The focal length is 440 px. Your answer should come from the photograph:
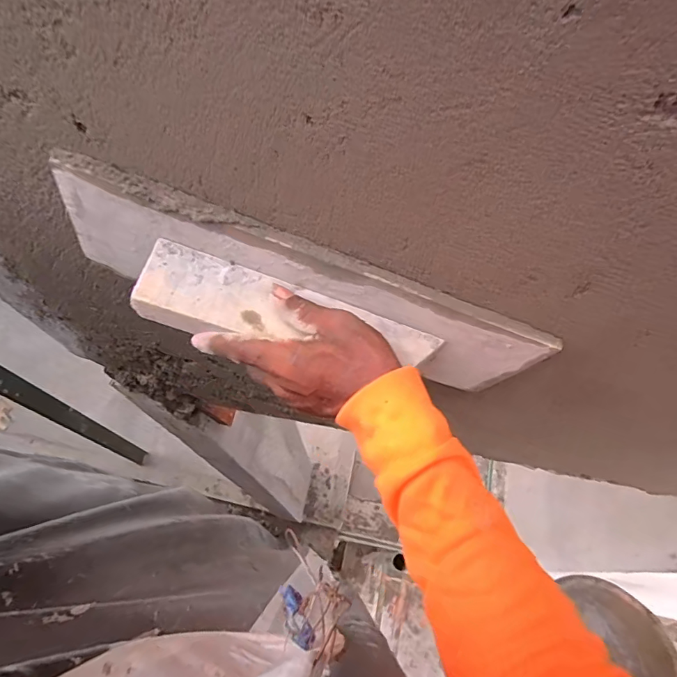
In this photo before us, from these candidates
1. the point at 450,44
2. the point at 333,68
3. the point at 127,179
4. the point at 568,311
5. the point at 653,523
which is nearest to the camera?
the point at 450,44

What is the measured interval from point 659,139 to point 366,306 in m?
0.224

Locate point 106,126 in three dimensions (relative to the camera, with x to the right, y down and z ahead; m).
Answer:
(-0.149, -0.136, 0.283)

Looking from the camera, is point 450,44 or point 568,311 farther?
point 568,311

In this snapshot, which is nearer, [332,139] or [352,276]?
[332,139]

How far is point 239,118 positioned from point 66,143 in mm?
137

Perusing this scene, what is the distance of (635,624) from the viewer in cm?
86.9

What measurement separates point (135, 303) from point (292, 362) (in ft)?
0.433

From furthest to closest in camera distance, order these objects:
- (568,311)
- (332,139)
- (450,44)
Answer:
(568,311), (332,139), (450,44)

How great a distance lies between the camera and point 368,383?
311 mm

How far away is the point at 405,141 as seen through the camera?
24.3 centimetres

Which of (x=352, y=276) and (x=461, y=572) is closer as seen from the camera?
(x=461, y=572)

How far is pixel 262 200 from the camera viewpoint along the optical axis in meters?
0.311

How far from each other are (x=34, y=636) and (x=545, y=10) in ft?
1.284

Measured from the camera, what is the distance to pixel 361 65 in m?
0.213

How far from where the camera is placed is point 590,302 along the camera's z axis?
329 millimetres

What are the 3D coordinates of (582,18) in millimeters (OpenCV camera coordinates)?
(97, -127, 176)

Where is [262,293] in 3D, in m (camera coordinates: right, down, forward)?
(-0.062, -0.037, 0.361)

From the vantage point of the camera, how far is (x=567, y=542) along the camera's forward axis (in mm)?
1986

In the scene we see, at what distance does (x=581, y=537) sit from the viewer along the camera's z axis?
1.867 m

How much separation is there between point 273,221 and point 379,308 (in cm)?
11.6

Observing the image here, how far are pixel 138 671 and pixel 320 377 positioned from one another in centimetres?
19.3

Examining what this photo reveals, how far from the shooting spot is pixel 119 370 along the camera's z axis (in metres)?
0.753
